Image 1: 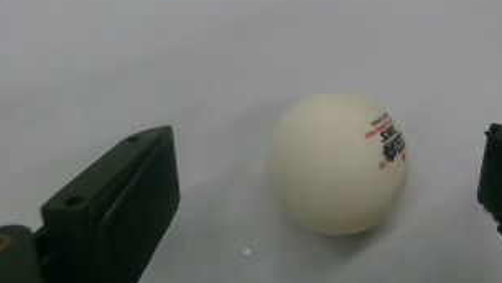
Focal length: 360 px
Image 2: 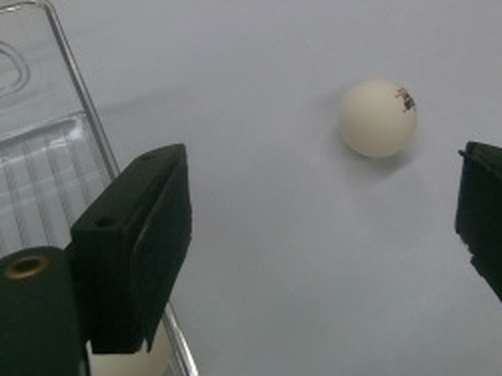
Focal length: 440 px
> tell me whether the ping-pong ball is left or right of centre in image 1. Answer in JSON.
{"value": "right"}
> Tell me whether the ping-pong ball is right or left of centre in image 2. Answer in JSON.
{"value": "right"}
